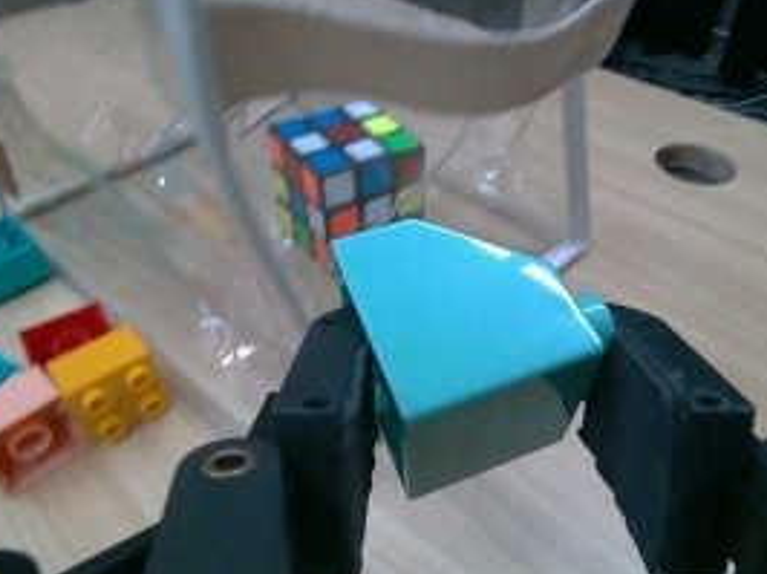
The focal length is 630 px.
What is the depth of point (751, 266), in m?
0.323
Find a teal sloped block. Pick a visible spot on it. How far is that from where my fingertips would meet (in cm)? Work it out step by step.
Where the fingertips would meet: pixel (478, 345), depth ≈ 11.2 cm
Teal sloped block: pixel (485, 341), depth ≈ 8.8 cm
Ahead = object depth - fingertip depth = 8.8 - 11.2 = -2.4 cm
Right of the fingertips ≈ -0.1 cm
Down from the fingertips ≈ -0.2 cm
Distance = √(ahead² + right² + down²) = √((-2.4)² + (-0.1)² + (-0.2)²) = 2.4 cm
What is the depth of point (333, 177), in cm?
27.2
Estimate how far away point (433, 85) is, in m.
0.140
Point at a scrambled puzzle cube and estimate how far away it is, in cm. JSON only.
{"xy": [347, 157], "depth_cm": 27.8}
